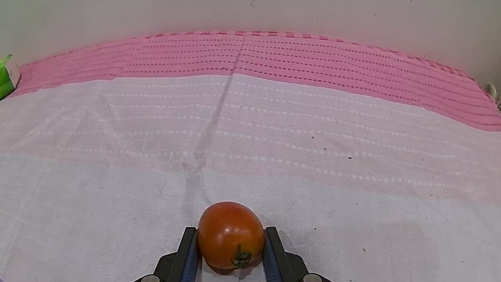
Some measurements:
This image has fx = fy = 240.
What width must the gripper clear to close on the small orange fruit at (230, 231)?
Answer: Approximately 2.9 centimetres.
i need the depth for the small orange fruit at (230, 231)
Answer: Approximately 9.8 centimetres.
